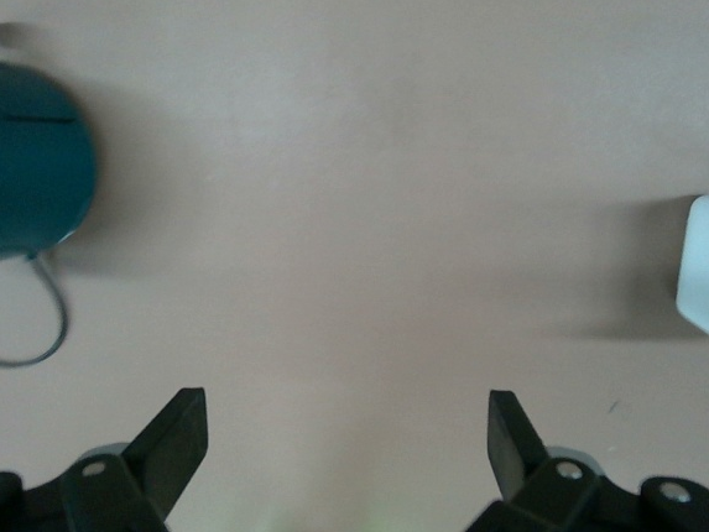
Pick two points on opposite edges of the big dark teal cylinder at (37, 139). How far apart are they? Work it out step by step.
Actual span: about 20.6 cm
Edges: (37, 72), (37, 251)
Span in pixels = 251 - 72 = 179 px
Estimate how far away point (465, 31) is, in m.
0.519
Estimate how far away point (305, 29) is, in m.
0.535
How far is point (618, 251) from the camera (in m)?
0.547
